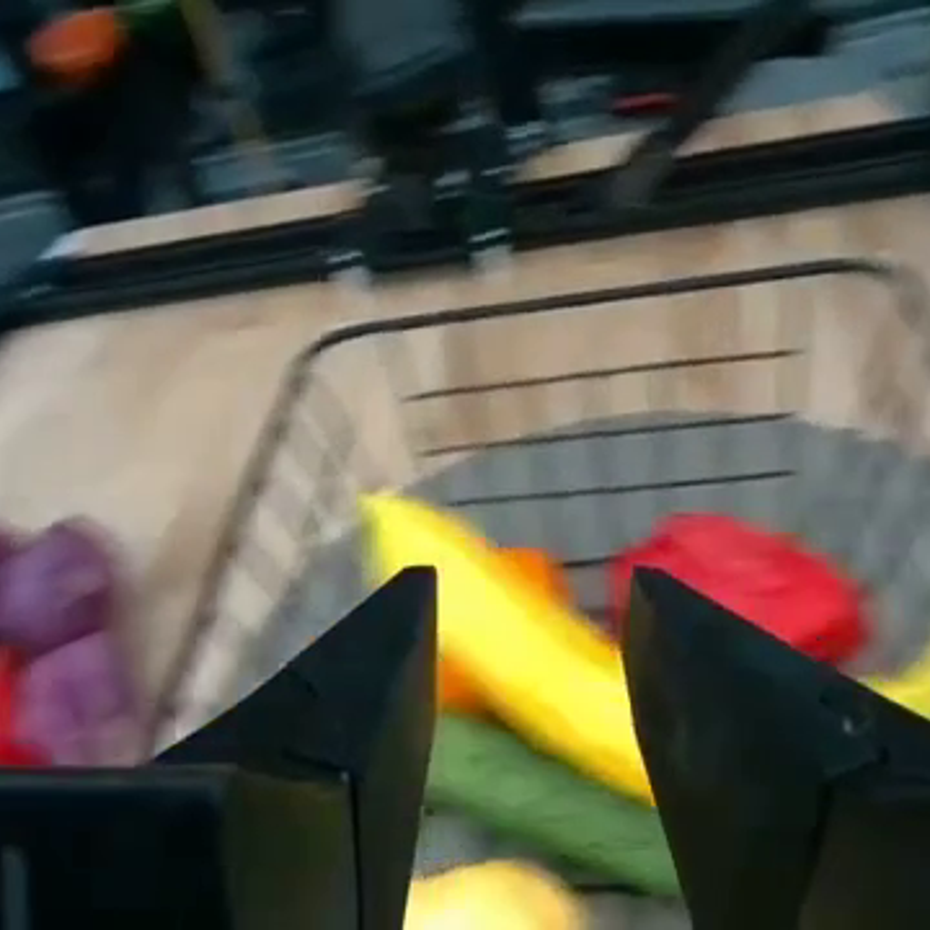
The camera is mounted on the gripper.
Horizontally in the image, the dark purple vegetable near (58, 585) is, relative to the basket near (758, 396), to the left.
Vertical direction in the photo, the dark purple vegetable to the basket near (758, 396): up.
